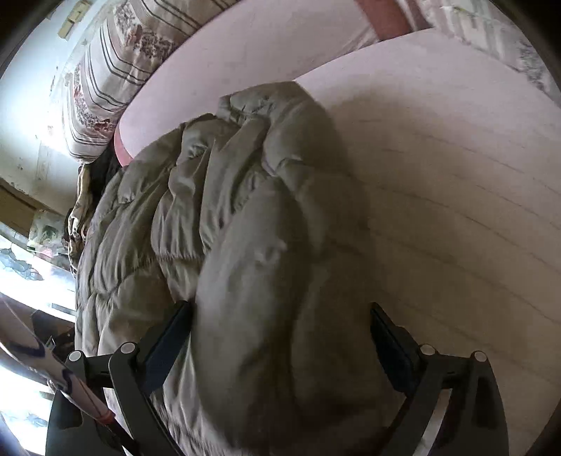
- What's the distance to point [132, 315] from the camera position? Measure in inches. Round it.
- 4 in
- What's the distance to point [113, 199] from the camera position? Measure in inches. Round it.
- 7 in
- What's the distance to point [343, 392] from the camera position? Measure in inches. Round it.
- 3 in
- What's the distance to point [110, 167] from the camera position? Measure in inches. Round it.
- 22 in
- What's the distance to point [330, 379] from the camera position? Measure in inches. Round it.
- 3 in
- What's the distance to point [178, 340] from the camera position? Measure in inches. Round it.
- 3 in
